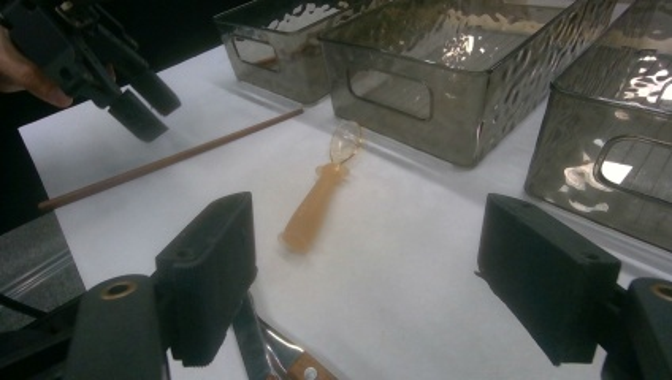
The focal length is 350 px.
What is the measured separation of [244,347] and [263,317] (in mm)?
23

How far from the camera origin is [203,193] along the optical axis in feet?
0.93

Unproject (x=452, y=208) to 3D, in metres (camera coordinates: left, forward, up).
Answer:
(-0.079, 0.231, -0.012)

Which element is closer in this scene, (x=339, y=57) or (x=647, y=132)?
(x=647, y=132)

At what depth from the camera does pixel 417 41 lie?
1.301 feet

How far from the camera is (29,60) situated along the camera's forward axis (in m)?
0.25

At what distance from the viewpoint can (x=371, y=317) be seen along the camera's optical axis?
185 mm

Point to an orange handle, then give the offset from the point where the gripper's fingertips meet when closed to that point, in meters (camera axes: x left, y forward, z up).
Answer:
(313, 214), offset (0.024, 0.122, -0.010)

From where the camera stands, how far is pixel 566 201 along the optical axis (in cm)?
20.6

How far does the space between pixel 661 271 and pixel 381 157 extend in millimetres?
182

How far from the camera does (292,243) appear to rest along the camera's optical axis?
0.22 meters

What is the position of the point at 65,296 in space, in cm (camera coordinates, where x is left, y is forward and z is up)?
(82.9, 105.2, -32.9)

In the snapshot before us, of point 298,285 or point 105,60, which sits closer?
point 298,285

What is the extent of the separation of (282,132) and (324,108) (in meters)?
0.05

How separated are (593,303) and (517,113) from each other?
235mm

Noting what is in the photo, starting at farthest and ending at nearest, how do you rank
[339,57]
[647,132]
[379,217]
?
1. [339,57]
2. [379,217]
3. [647,132]

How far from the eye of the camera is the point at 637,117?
155mm

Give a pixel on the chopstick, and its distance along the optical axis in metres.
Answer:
[175,159], 0.324 metres

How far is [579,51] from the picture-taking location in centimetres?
31.4
